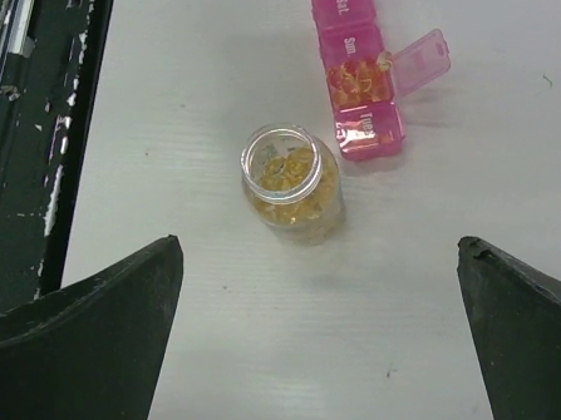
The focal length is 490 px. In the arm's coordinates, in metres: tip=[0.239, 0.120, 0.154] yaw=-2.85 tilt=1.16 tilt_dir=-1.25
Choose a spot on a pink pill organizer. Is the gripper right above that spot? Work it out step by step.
Pink pill organizer: at (365, 77)
Going straight down, the gripper lands at: (335, 287)
Gap right in the picture ≈ 0.021 m
Gap up in the picture ≈ 0.124 m
Picture right, in the arm's axes = (cos(yaw), sin(yaw)) = (cos(-2.85), sin(-2.85)) = (-0.958, -0.287)
Picture up, in the arm's axes = (-sin(yaw), cos(yaw)) = (0.287, -0.958)
Move = gap right * picture right + gap up * picture up = 0.021 * (-0.958, -0.287) + 0.124 * (0.287, -0.958) = (0.015, -0.125) m
New position = tip + move = (0.239, 0.120) + (0.015, -0.125) = (0.254, -0.005) m
Distance to move = sqrt(0.015^2 + (-0.125)^2) = 0.126 m
Lined up (within 0.02 m)? 0.126 >= 0.02, so no
